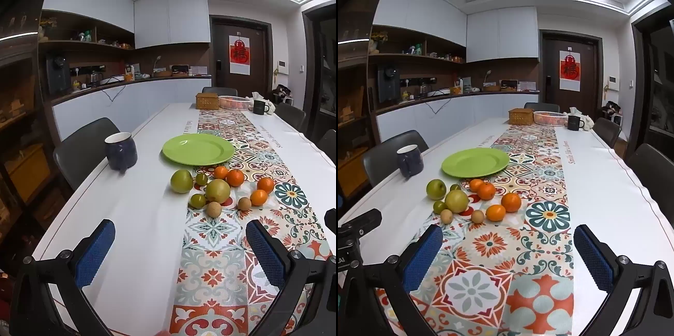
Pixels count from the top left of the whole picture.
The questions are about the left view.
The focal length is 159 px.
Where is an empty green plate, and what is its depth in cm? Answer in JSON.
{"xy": [198, 149], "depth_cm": 50.0}
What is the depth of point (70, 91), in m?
1.06
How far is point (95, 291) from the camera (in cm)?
16.4
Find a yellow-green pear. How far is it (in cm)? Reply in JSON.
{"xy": [218, 191], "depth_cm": 28.2}
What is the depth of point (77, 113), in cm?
85.7
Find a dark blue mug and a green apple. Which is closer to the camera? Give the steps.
Dark blue mug: at (120, 150), depth ≈ 37.9 cm
Green apple: at (181, 181), depth ≈ 31.4 cm
Compare the depths: 31.4 < 37.9
Closer to the camera: green apple
